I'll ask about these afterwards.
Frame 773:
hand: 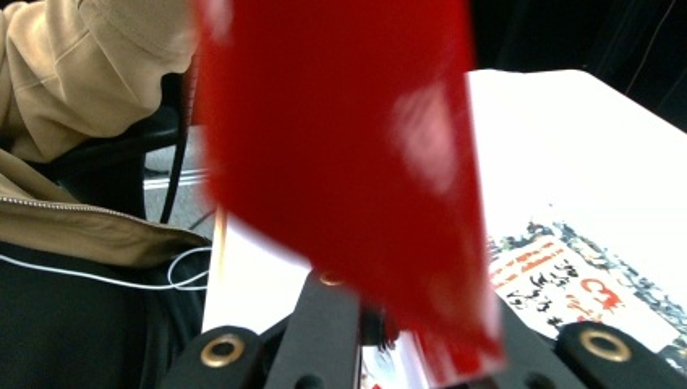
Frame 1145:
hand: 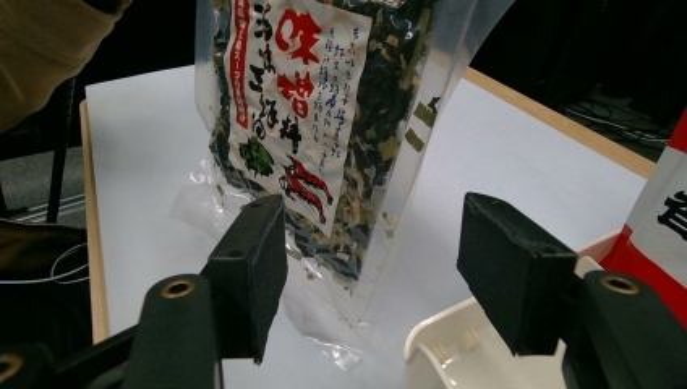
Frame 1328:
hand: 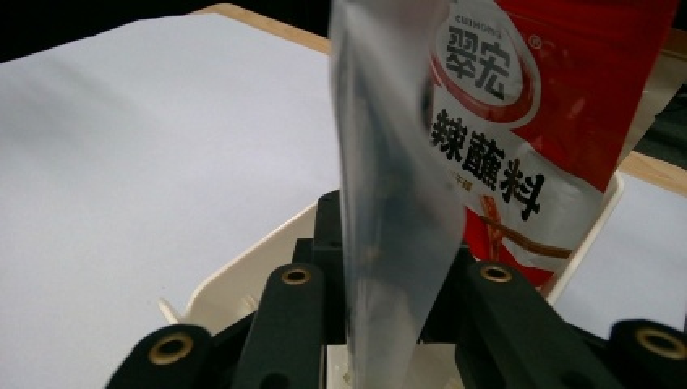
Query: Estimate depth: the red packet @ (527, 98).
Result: 0.145 m.
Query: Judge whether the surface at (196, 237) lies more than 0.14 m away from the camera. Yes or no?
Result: Yes.
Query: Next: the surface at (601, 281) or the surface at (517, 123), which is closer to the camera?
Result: The surface at (517, 123).
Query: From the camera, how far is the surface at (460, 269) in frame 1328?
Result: 0.079 m.
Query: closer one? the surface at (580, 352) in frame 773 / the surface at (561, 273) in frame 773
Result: The surface at (580, 352) in frame 773.
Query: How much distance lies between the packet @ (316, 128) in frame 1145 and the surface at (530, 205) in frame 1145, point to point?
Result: 0.243 m.
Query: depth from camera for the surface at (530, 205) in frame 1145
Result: 0.338 m.
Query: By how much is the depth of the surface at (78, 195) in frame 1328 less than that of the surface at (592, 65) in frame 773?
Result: 0.949 m.
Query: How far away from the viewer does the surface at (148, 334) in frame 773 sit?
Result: 0.302 m.
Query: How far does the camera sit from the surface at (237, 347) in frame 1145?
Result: 0.072 m.
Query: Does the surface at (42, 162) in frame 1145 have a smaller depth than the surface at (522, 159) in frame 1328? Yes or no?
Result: No.
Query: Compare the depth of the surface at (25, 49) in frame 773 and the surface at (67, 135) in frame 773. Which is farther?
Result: The surface at (67, 135) in frame 773.
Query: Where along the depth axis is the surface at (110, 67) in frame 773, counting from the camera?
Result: 0.293 m.
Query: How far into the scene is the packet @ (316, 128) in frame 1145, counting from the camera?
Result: 0.201 m.
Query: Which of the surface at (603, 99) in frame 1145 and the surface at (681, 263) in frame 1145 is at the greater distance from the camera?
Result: The surface at (603, 99) in frame 1145.
